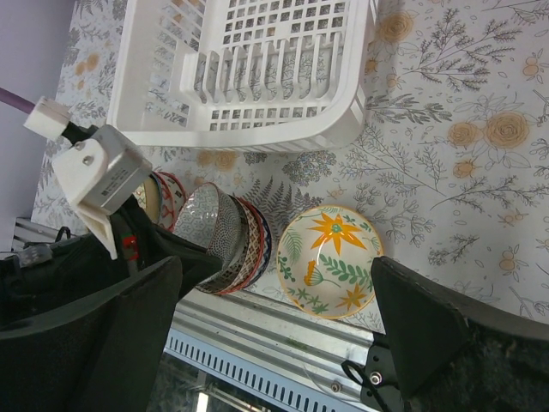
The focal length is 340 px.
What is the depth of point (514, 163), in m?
0.34
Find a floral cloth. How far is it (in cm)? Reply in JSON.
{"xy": [444, 169], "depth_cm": 37.4}
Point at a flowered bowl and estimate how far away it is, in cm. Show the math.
Position in the image: (328, 248)
Opposite edges: (316, 315), (339, 207)
Apparent span = sqrt((339 - 316)^2 + (315 - 207)^2) = 110 px
True span: about 12.2 cm
Distance from the camera = focal length * true span / apparent span = 340 * 12.2 / 110 = 37.7 cm
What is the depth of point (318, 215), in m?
0.39
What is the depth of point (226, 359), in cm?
47.5
